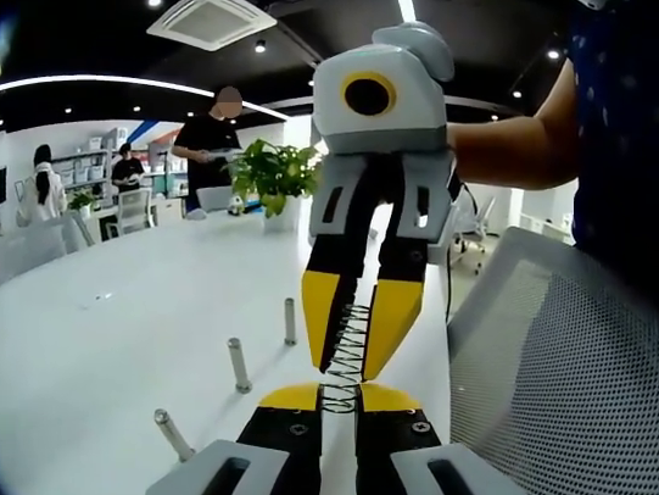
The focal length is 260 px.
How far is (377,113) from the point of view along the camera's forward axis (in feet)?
0.413

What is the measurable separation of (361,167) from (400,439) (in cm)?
14.2

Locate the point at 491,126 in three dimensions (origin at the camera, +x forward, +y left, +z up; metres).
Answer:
(0.228, -0.181, 0.143)

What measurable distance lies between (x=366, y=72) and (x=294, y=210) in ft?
2.590

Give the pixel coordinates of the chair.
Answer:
(568, 365)

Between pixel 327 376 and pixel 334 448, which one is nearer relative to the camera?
pixel 334 448

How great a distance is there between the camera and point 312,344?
0.381 feet

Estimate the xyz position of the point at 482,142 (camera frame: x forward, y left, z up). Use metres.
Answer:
(0.225, -0.162, 0.117)

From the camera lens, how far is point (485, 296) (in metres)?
0.281

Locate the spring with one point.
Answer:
(346, 352)

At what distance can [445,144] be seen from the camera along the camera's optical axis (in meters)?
0.138

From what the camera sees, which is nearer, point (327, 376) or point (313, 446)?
point (313, 446)

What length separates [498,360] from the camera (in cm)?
19.9

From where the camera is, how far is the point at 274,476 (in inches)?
1.71

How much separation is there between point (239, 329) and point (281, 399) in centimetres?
25.9

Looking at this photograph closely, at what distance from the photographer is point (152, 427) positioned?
0.145 metres

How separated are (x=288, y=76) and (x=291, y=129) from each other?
1.732 meters

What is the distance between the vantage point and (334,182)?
0.156m

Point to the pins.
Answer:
[239,365]

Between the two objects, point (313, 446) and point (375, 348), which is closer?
point (313, 446)
